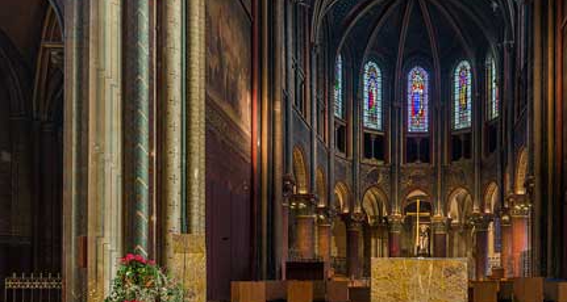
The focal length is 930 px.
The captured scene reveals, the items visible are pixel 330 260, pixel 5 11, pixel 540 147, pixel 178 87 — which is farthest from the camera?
pixel 330 260

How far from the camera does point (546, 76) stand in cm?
2917

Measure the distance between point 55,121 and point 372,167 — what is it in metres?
32.5

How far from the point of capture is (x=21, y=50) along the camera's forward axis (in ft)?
75.0

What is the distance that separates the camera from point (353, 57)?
52.9 metres

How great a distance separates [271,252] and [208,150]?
9169mm

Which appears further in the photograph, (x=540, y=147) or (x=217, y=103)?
(x=540, y=147)

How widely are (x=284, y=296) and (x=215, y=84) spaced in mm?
5655

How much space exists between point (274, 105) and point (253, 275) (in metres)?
5.73

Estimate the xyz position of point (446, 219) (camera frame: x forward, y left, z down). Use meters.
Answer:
(53.96, -9.57, 4.08)

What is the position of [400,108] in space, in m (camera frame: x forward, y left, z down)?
(54.52, -6.93, -2.52)

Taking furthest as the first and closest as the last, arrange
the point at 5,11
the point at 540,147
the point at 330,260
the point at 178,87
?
1. the point at 330,260
2. the point at 540,147
3. the point at 5,11
4. the point at 178,87

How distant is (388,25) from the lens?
175 feet

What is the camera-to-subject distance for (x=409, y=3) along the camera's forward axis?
51.7 metres

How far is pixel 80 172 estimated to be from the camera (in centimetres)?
1522

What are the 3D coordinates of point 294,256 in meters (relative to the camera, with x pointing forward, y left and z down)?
(40.46, -0.51, 4.54)

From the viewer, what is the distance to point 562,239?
91.4 feet

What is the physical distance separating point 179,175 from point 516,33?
28547 mm

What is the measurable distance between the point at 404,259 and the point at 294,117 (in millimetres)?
25904

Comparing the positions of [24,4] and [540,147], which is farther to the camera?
[540,147]

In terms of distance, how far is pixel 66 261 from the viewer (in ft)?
49.9

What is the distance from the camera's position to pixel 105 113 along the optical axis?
49.6 ft
